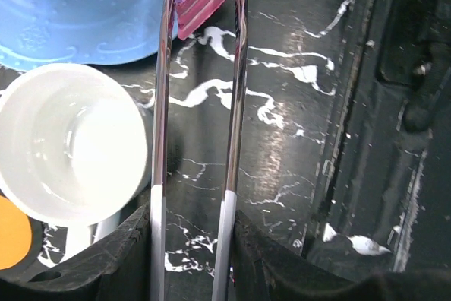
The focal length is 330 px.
For a 5.6 centimetres opening, is the white mug at x=71, y=128 narrow enough? Write 1 for yes and 0 for no.
0
Tell me how far into the scene the white mug at x=71, y=128 sits, measured from the camera. Answer in cm. No need to be exact. Spell it out.
Twenty-five centimetres.
